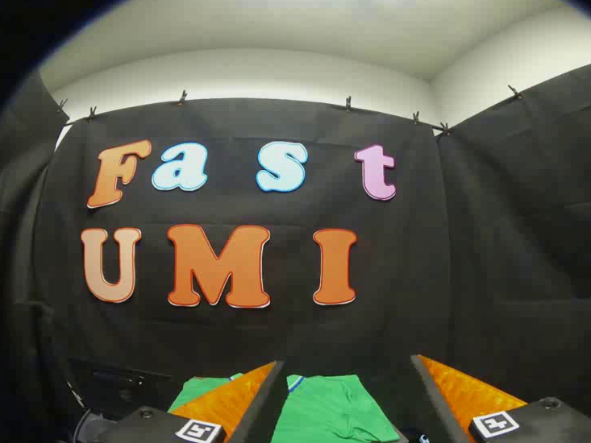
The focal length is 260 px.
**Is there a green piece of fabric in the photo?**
Yes, there is.

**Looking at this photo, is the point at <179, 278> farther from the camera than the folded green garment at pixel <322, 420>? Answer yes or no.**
yes

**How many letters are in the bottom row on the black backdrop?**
Three letters.

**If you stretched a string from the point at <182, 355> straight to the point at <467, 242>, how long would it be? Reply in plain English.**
Estimated: 127.3cm.

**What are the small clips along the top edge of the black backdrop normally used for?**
They are used to hold fabric or other material in place.

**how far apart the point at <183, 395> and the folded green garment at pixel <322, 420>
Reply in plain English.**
31.1cm

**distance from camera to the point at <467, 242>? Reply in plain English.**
The point at <467, 242> sits about 96.4cm away.

